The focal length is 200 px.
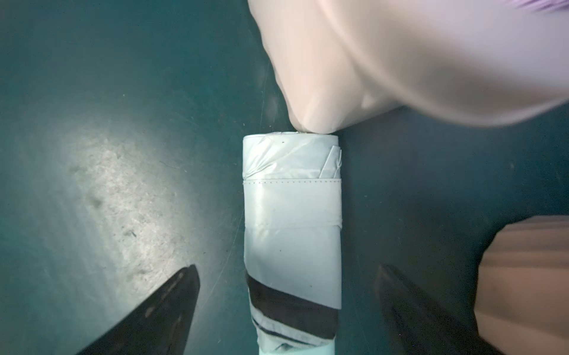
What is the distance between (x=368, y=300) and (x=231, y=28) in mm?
247

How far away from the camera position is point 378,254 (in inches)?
6.85

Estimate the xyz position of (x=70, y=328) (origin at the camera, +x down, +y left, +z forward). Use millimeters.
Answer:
(101, 144, 134)

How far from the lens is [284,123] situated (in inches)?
6.75

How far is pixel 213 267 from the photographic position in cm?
15.2

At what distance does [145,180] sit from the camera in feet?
0.494

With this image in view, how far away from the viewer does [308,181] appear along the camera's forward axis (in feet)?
0.453

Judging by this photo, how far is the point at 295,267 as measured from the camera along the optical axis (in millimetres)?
129

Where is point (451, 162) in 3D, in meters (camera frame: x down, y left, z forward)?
(-0.005, -0.163, 0.194)

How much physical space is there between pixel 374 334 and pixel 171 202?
0.635 ft

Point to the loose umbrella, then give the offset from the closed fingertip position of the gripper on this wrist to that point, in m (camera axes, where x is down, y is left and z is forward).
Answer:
(292,215), offset (-0.021, -0.005, 0.038)

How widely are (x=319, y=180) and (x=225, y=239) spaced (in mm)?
85

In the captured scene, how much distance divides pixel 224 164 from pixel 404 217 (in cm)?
16.4

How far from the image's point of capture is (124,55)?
0.515ft

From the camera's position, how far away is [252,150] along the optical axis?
13.7 centimetres

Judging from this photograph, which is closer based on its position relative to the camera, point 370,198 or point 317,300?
point 317,300

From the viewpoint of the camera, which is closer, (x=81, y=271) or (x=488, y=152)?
(x=81, y=271)
